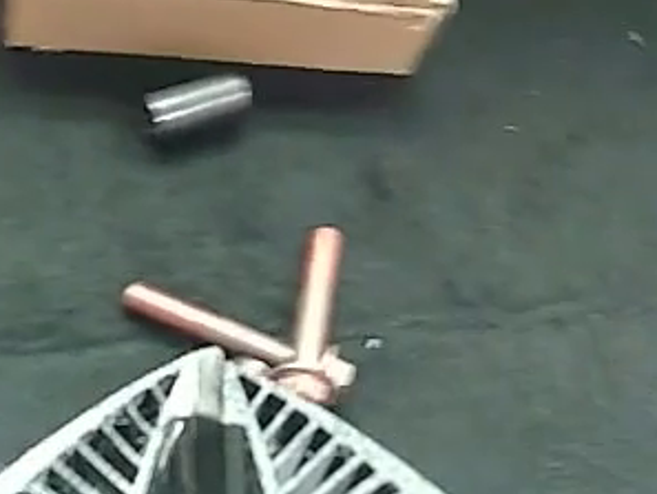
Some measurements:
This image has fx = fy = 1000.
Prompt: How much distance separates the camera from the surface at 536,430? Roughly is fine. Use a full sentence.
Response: Along the camera's viewing axis, the surface at 536,430 is 39 centimeters out.

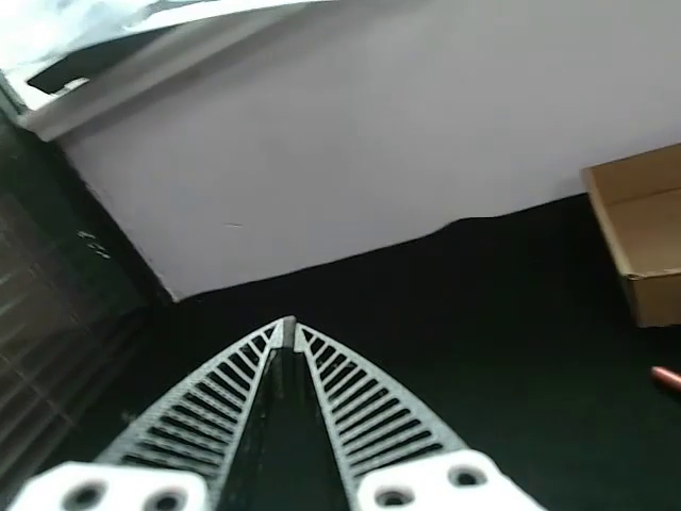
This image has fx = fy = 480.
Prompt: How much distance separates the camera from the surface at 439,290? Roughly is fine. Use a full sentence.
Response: Along the camera's viewing axis, the surface at 439,290 is 51 centimeters out.

